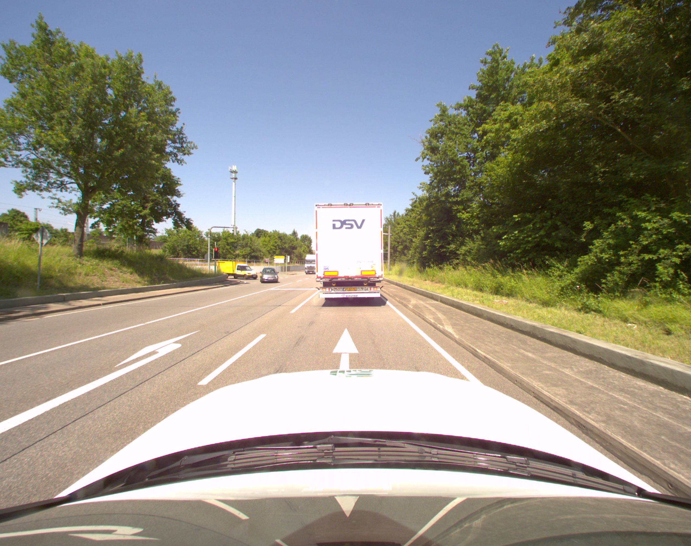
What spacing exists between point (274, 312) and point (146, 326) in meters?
3.53

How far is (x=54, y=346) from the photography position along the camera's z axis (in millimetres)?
5452

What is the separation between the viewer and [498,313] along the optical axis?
651cm

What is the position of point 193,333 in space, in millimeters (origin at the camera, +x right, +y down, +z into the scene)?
(-3610, 1403, 6442)

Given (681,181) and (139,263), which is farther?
(139,263)

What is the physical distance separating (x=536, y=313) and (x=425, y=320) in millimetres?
2662

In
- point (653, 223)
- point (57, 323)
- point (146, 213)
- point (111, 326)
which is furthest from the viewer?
point (146, 213)

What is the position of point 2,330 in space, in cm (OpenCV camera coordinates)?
(-863, 141, 686)

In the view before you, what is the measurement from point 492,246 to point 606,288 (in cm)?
727

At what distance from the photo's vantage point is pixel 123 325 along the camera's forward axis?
736 cm

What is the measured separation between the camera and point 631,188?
8290mm

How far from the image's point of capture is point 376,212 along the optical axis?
1013cm

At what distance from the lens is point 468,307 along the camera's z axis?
8.11 meters

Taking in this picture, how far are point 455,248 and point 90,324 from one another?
17122mm

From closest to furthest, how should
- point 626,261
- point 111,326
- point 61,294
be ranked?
point 626,261, point 111,326, point 61,294

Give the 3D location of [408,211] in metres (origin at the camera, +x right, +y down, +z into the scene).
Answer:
(7.89, -7.62, 33.56)

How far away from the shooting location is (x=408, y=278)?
23164mm

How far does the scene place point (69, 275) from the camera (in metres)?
13.7

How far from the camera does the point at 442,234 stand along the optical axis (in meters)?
18.4

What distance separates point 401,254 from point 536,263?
24.5m

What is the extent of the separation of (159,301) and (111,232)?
842 inches

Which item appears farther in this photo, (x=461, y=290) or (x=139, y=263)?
(x=139, y=263)

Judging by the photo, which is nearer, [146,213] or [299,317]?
[299,317]
